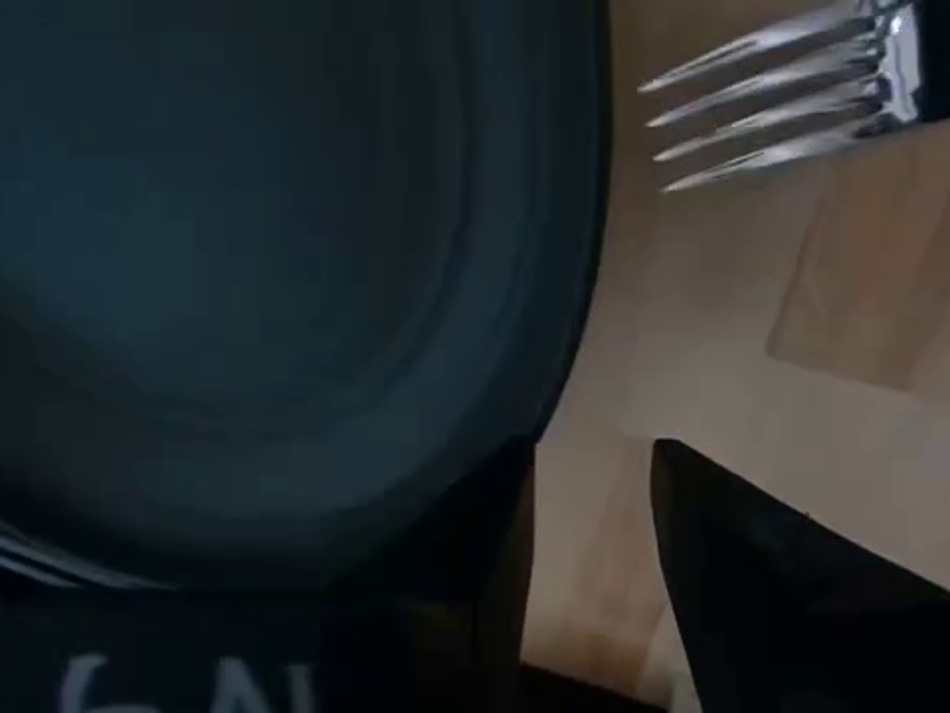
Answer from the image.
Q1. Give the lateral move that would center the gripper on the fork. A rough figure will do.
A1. right by 45 mm

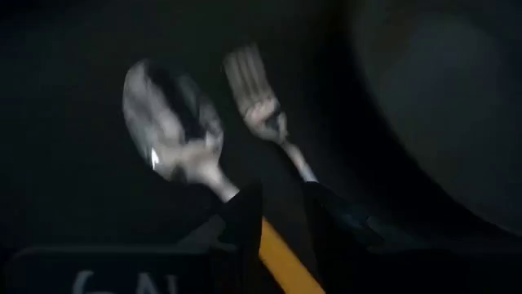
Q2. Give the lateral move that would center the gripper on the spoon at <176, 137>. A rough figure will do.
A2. left by 58 mm

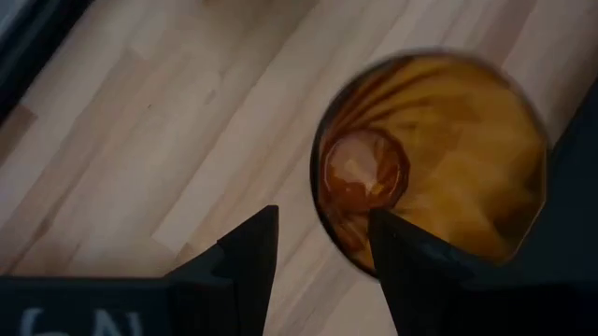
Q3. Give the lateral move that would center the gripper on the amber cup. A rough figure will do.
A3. right by 81 mm

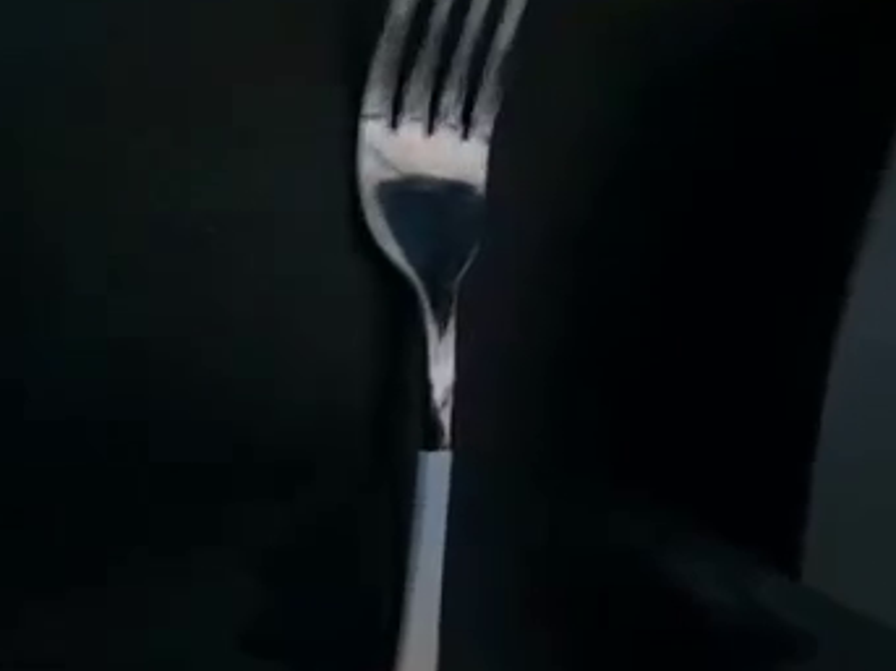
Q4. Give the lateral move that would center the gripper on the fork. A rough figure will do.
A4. left by 7 mm

